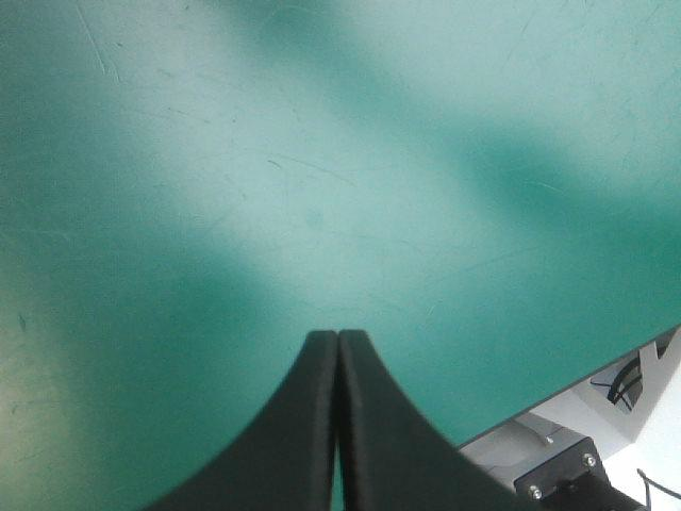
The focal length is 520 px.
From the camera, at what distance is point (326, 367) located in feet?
0.318

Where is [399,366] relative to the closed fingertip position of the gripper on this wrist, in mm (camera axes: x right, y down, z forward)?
(35, 49, 188)

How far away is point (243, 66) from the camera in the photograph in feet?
0.947

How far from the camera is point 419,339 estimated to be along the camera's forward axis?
311 millimetres

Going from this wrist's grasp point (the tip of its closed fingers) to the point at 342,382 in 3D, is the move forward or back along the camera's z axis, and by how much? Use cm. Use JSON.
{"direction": "back", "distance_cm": 2.4}

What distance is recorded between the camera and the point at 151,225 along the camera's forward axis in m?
0.279

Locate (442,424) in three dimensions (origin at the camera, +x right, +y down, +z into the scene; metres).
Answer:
(0.063, 0.115, 0.313)

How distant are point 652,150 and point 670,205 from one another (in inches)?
1.54

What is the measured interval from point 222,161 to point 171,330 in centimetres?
9.4

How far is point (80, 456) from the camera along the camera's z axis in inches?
10.58

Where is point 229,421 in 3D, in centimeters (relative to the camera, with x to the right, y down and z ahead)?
(-5.8, 10.4, 28.6)

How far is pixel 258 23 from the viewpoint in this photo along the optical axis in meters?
0.293

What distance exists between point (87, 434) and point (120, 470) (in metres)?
0.025

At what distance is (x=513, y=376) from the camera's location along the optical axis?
0.325 metres

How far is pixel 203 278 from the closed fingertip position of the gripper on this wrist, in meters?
0.180

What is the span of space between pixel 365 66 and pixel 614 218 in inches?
7.43

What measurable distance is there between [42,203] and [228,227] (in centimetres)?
9.2

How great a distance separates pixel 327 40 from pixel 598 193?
19.7cm

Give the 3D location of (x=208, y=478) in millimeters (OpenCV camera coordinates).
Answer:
(-16, 30, 65)

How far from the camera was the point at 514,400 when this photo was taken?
1.069 feet

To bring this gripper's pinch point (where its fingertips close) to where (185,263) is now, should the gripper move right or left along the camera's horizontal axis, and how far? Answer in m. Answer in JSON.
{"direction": "left", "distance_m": 0.082}

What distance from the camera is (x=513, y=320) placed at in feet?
1.069
